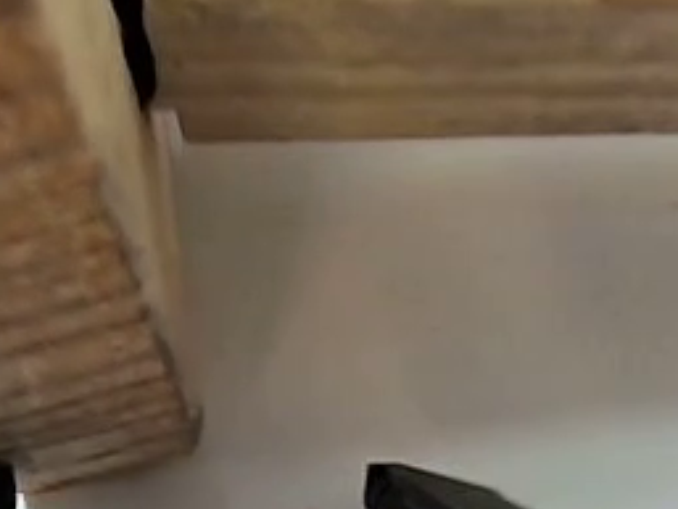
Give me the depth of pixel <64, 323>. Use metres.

The camera sees pixel <64, 323> at a depth of 0.072 m.

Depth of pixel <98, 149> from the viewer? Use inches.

Pixel <98, 149> lies at roughly 2.4 in from the camera.

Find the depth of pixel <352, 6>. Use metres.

The z-distance from the camera to pixel <352, 6> is 0.097 m.

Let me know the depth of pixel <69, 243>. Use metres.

Along the camera's viewing axis, pixel <69, 243> is 0.064 m out.

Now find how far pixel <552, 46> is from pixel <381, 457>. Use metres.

Measured in 3D, the distance from pixel <381, 457> to pixel <552, 46> is 0.053 m.

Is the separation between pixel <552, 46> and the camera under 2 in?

no

